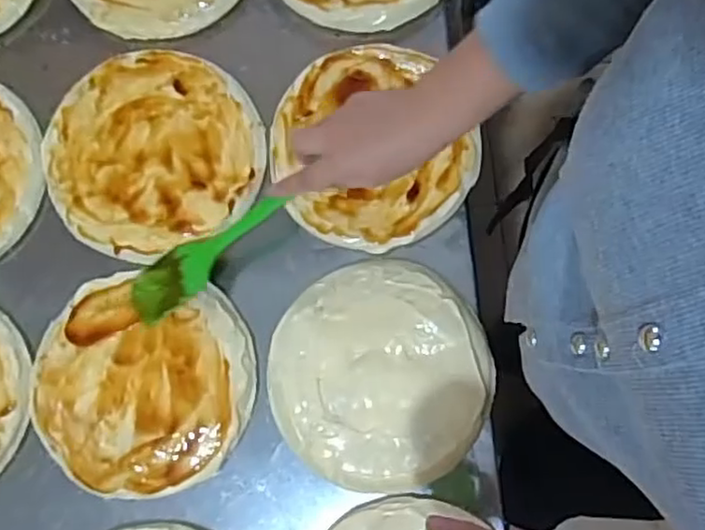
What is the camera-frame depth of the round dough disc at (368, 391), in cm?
59.4
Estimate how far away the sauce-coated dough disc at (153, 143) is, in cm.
63.8
